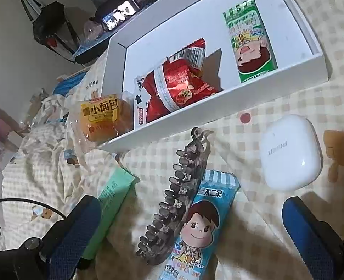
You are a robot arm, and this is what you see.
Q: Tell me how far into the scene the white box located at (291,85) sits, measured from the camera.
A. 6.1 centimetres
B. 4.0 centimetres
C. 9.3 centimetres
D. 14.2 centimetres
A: D
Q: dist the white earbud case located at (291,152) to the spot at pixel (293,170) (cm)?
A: 1.1 centimetres
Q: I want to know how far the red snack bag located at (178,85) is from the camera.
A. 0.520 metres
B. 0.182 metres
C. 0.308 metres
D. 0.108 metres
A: B
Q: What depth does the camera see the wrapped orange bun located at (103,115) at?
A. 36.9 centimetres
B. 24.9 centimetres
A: B
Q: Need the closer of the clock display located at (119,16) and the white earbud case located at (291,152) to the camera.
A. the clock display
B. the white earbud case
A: B
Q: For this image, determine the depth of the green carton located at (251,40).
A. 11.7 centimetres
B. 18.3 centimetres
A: B
